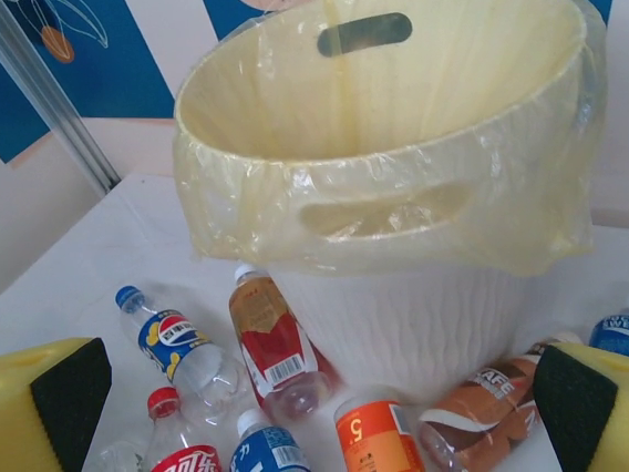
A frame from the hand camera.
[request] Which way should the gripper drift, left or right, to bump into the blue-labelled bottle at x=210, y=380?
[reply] Left.
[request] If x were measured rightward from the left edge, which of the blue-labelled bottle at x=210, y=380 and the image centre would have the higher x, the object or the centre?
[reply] The centre.
